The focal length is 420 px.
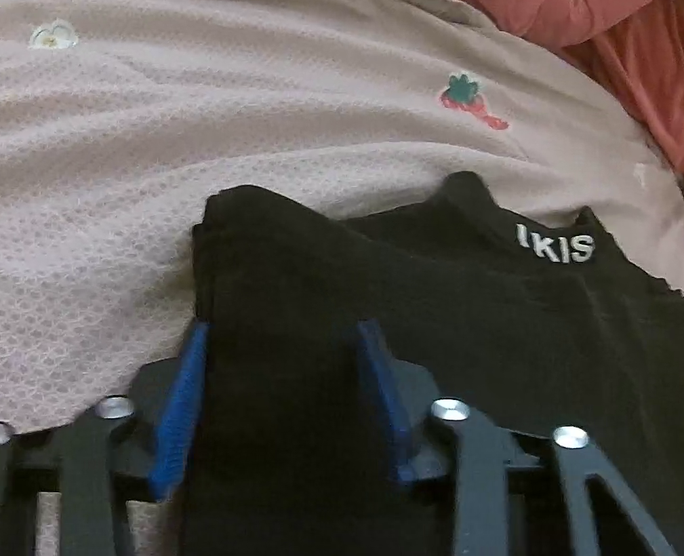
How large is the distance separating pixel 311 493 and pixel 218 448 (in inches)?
1.14

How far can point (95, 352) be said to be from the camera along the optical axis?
12.4 centimetres

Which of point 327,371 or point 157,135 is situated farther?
point 157,135

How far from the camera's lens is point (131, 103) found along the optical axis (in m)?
0.174

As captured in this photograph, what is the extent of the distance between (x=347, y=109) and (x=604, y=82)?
0.481 metres

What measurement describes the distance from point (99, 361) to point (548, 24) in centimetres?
48.4

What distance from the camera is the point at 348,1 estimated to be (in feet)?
0.986

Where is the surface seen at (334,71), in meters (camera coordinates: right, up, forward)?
(-0.002, 0.135, 0.253)

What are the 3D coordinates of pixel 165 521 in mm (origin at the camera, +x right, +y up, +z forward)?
(-51, -78, 107)

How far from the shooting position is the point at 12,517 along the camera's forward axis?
1.76 inches

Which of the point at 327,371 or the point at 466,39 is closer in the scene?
the point at 327,371

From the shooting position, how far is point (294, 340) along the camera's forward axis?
123 mm

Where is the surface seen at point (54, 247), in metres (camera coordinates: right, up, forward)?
(-0.109, 0.009, 0.132)

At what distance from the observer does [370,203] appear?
204 mm

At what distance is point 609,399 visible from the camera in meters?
0.166

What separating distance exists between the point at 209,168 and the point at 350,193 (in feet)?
0.224

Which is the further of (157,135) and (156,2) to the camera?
(156,2)

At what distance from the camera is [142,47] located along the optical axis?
0.676 ft

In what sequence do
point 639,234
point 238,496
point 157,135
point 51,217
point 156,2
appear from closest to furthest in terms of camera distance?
point 238,496, point 51,217, point 157,135, point 156,2, point 639,234

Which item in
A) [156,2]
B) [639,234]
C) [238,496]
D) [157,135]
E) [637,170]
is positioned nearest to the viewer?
[238,496]

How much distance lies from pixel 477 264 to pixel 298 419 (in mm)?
125

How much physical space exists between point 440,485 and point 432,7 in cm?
39.9

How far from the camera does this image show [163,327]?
0.463ft
